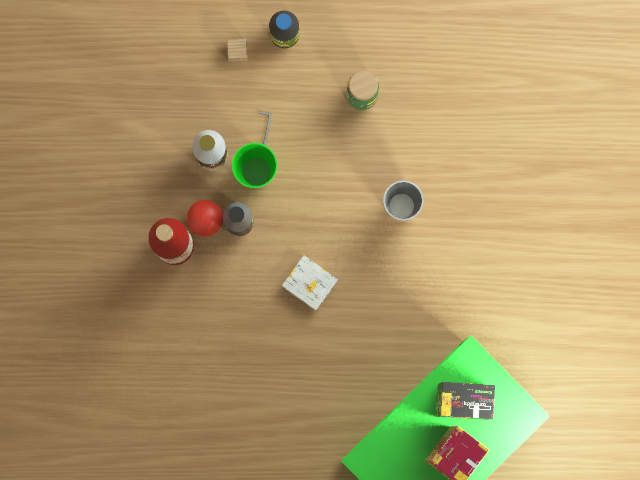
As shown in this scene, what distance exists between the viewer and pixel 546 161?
4546 mm

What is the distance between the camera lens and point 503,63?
456.3 cm

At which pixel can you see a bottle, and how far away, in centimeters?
(171,241), 428.8 centimeters

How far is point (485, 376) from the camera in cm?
425.1

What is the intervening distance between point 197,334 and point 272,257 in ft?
0.695

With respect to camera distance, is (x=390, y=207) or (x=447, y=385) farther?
(x=390, y=207)

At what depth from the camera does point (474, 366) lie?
425.3cm

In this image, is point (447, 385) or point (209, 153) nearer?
point (447, 385)

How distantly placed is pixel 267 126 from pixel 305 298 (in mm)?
352

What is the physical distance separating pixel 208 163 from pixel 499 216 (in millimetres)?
589

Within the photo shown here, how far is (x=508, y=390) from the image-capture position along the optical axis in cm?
424.9

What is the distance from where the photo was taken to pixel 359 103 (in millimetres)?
4462

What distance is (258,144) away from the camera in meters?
4.438

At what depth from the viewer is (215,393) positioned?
4508 millimetres

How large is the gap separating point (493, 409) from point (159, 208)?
86.4 cm

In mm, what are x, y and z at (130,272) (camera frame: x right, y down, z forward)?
(-374, 64, 4529)

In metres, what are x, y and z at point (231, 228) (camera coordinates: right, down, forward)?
(-0.170, -0.022, 4.414)
